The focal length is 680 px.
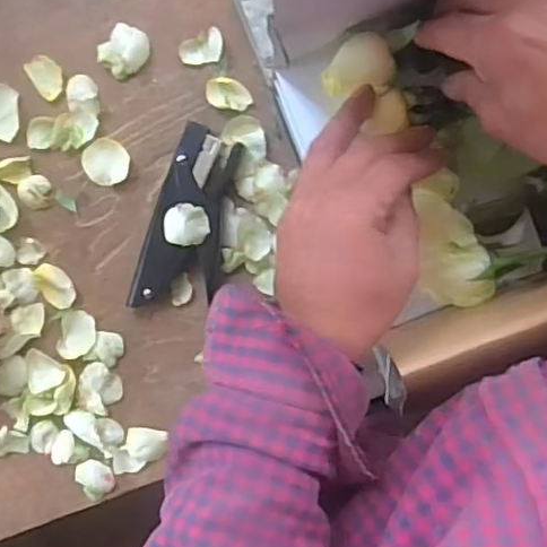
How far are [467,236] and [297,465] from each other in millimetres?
173

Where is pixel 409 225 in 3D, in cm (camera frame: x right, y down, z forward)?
(7.3, -2.6, 37.4)

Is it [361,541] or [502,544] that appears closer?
[502,544]

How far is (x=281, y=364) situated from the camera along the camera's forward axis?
342 millimetres

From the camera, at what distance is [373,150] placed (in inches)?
14.89

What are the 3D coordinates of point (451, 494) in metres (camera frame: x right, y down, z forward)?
(0.080, 0.101, 0.314)

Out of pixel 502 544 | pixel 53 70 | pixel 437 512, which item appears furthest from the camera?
pixel 53 70

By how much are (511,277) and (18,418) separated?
0.396 meters

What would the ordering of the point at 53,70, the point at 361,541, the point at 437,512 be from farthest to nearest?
the point at 53,70, the point at 361,541, the point at 437,512

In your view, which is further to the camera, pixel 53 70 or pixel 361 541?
pixel 53 70

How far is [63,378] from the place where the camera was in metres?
0.537

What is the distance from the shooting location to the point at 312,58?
448 millimetres

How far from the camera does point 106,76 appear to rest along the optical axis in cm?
53.3

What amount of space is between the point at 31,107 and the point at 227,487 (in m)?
0.357

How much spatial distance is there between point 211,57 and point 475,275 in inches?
10.46

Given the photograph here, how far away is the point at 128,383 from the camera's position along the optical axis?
55.3cm

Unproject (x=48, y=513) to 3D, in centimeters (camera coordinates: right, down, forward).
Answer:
(-19.3, 20.4, 56.0)

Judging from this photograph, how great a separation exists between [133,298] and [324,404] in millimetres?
245

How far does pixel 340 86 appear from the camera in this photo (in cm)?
41.5

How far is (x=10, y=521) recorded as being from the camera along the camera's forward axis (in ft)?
1.845

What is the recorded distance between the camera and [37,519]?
1.843 ft

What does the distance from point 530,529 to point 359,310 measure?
125 mm
